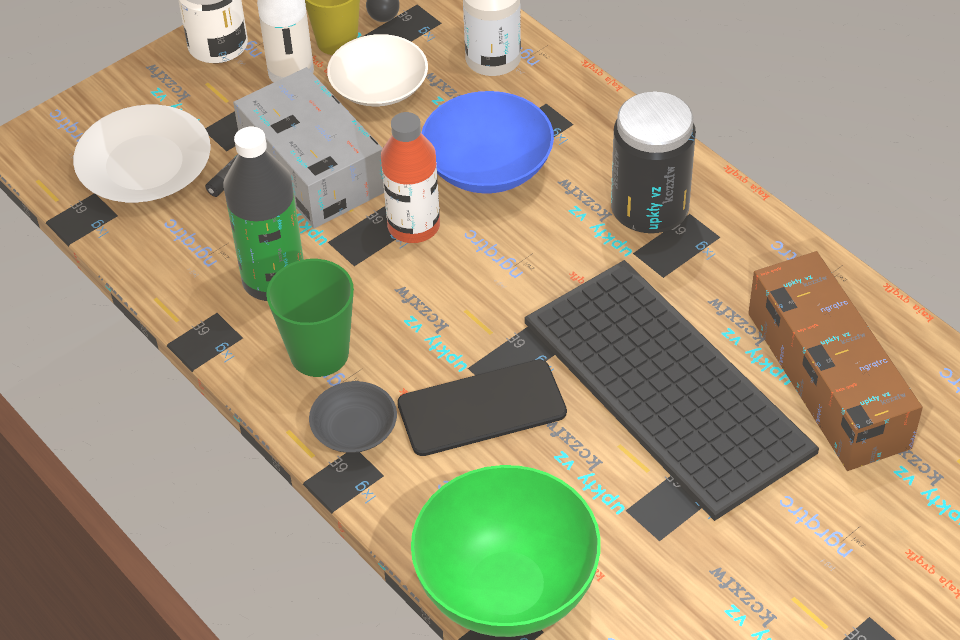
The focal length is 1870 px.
Tell me how far into the scene the spot at pixel (594, 570) sits, measured from the camera. A rough figure will do. Write numbers in words.
Answer:
one hundred sixty-five centimetres
Is the keyboard at (671, 389) at a shallower depth than the spot at pixel (742, 0)? Answer yes or no.
Answer:
yes
How far back from the lens is the bottle at (410, 181)? A rough figure will do. Write numbers in words.
Answer:
one hundred ninety-three centimetres
What distance is the box at (315, 145) from the camera at? A rough figure will do. Write numbers in words.
Answer:
two hundred centimetres
What's the range from the camera to the spot at pixel (322, 297)? A rough figure will do. Write numbers in words.
Answer:
one hundred eighty-nine centimetres
I want to know how far the keyboard at (671, 389) is from the box at (315, 145). A rough figure will do. Write numbers in words.
Answer:
forty-seven centimetres
